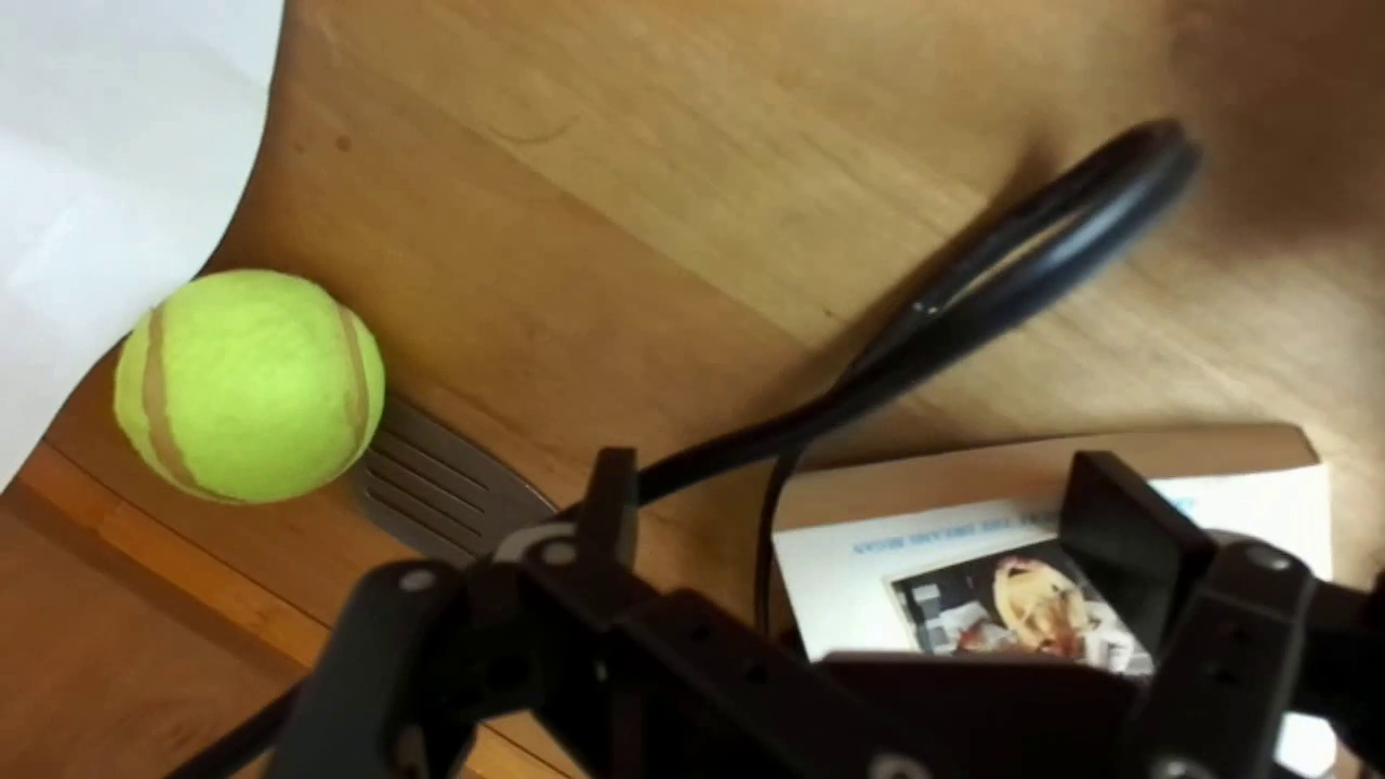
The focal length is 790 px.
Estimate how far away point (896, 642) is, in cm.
17.3
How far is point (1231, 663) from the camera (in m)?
0.086
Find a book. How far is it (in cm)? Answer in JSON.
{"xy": [855, 575], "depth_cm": 17.6}
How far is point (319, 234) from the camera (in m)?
0.222
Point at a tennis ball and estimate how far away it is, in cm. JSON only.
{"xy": [250, 388], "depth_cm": 18.5}
